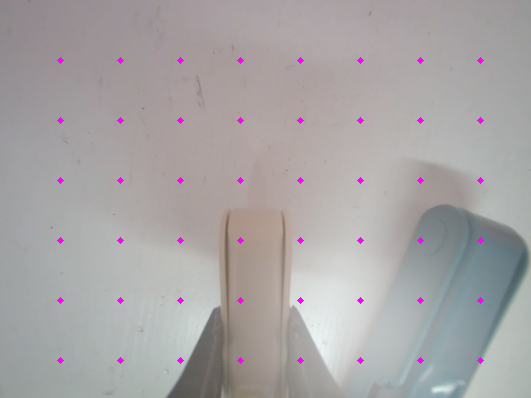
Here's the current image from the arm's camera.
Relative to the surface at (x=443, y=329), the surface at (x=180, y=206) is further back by 3.1 centimetres.
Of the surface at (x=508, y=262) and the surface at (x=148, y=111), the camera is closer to the surface at (x=508, y=262).
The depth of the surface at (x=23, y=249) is 13.1 centimetres.
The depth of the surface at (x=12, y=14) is 12.0 centimetres.
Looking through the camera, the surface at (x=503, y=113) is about 11.4 centimetres away.
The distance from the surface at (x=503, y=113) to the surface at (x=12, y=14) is 27.1 centimetres.
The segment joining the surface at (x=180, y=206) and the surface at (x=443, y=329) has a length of 13.1 centimetres.
